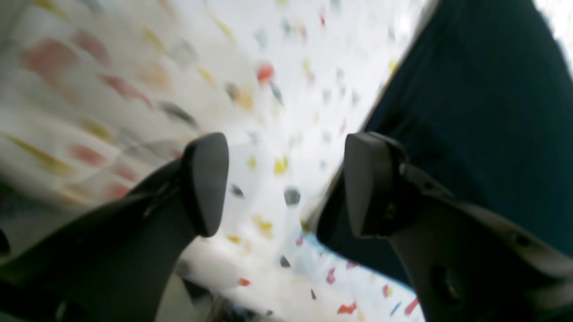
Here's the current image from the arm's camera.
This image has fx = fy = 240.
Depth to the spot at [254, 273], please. Looks like 16.7 cm.
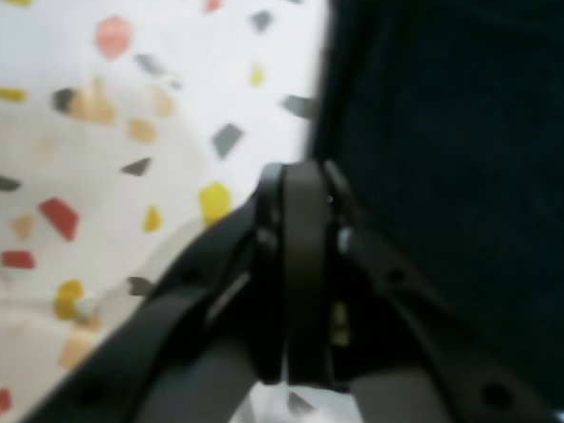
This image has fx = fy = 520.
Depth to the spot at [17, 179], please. Looks like 16.0 cm.
